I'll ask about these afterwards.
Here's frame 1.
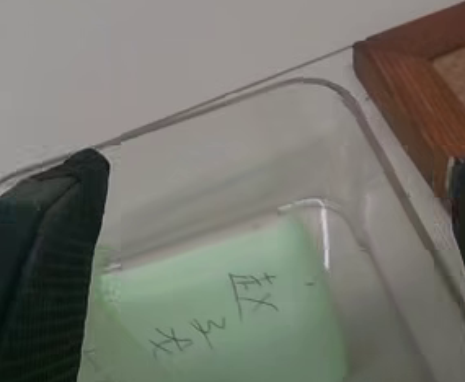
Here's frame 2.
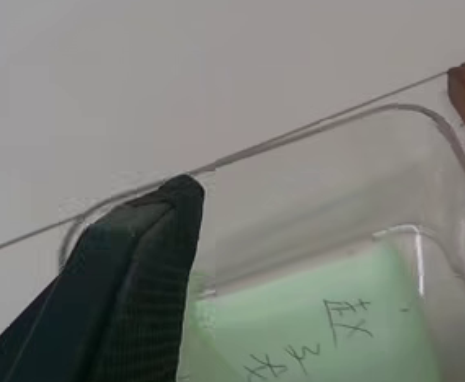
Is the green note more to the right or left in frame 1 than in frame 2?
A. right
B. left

B

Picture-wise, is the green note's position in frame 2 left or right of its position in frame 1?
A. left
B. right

B

